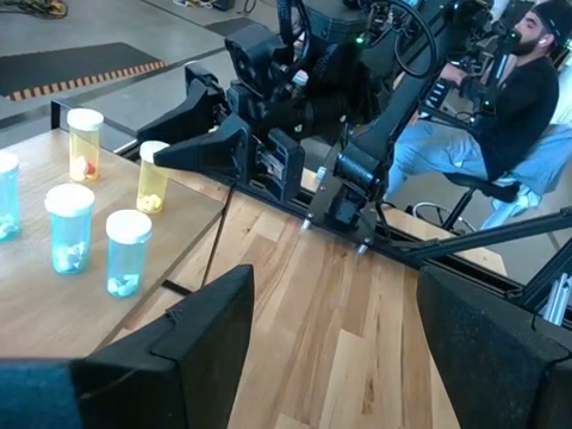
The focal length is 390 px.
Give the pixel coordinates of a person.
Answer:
[502, 101]

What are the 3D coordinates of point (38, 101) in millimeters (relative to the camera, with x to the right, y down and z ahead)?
(-1430, -652, 2309)

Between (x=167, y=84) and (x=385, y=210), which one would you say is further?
(x=167, y=84)

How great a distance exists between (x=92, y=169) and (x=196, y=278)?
0.20 metres

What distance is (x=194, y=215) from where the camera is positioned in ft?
1.21

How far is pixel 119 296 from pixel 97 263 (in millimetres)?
35

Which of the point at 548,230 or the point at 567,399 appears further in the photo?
the point at 548,230

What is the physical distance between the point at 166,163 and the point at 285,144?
0.10 metres

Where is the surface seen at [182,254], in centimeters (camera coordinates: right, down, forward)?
(-8.7, 3.4, 33.1)

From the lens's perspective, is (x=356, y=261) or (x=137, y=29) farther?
(x=137, y=29)

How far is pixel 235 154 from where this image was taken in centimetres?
35.3

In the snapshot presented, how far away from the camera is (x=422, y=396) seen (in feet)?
1.51

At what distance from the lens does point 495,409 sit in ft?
0.23

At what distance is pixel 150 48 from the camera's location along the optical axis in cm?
358.6

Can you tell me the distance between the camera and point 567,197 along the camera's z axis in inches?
130.49

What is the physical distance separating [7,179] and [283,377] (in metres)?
0.32

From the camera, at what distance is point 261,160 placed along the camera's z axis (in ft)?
1.15

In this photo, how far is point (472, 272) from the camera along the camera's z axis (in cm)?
68.5
